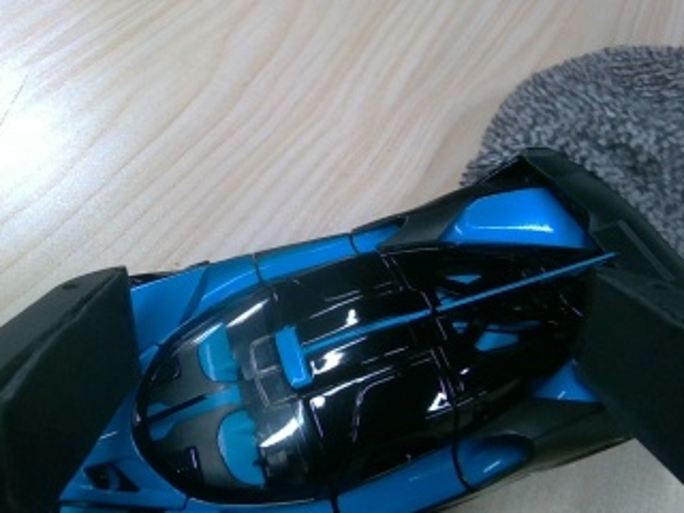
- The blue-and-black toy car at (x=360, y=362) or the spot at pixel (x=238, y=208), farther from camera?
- The spot at pixel (x=238, y=208).
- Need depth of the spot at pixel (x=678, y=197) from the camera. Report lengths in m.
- 0.137 m.
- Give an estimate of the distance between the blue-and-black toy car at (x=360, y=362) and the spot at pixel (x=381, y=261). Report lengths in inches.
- 0.9 in.
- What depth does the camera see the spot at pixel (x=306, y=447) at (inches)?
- 3.3 in.
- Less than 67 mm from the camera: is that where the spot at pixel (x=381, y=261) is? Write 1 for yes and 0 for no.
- 0
